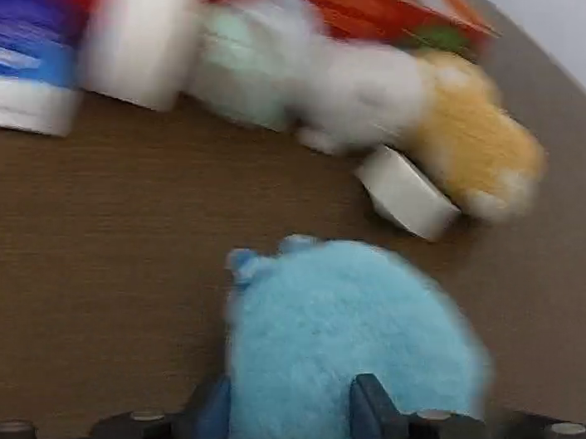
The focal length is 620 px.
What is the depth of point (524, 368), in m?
0.25
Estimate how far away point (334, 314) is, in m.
0.16
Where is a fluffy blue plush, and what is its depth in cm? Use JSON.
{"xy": [348, 328], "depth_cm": 15.7}
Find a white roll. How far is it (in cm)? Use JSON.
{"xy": [140, 37], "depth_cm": 22.6}
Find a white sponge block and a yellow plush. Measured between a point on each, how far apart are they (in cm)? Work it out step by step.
White sponge block: pixel (410, 195), depth ≈ 27.2 cm
Yellow plush: pixel (481, 137), depth ≈ 29.5 cm
Offset across the image ≈ 5.1 cm
Depth offset = 29.5 − 27.2 = 2.3 cm
Distance = √(offset across the image² + depth offset²) = √(5.1² + 2.3²) = 5.6 cm
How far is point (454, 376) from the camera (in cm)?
16.2
